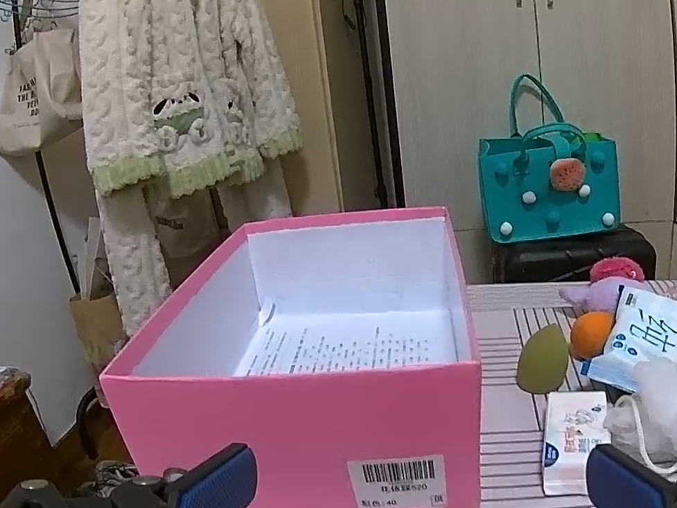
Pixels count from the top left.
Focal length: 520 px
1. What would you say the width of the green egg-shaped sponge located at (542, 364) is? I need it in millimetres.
Just about 38 mm.
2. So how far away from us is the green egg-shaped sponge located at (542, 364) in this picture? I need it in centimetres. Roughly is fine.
It's 38 cm away.
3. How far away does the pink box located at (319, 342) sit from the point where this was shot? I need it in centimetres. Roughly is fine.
I'd say 49 cm.
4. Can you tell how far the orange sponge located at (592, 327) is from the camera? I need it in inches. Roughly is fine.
I'd say 16 in.
